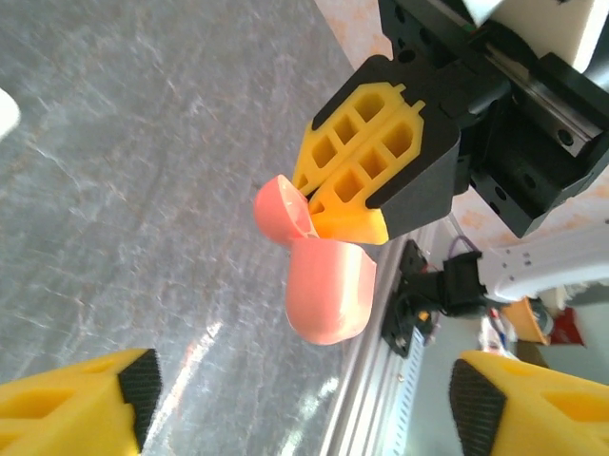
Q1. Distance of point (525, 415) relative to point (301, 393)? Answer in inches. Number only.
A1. 14.2

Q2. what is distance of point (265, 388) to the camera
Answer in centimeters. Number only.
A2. 36.1

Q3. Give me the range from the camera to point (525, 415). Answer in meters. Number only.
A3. 0.064

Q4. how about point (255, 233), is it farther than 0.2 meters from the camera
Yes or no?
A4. Yes.

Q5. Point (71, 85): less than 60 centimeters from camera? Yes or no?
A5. Yes.

